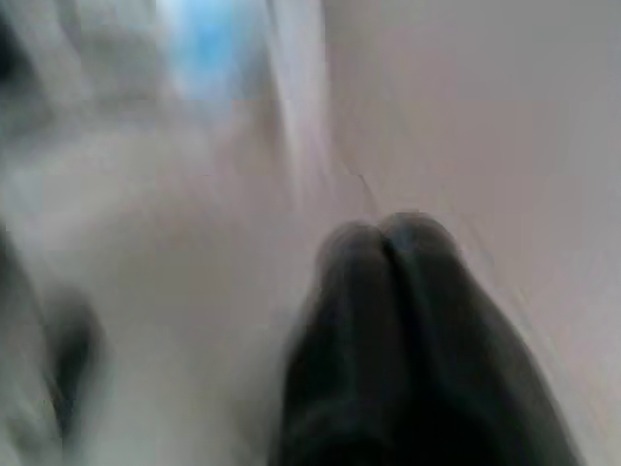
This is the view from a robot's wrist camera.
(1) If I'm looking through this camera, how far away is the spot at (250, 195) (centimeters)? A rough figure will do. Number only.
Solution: 76
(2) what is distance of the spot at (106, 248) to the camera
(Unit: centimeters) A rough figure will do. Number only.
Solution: 73
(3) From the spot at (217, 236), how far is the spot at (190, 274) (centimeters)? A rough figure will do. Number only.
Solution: 8
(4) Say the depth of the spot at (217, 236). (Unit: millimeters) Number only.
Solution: 777
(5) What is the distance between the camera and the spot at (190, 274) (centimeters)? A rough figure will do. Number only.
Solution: 78
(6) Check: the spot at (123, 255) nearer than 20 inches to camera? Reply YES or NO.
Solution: NO
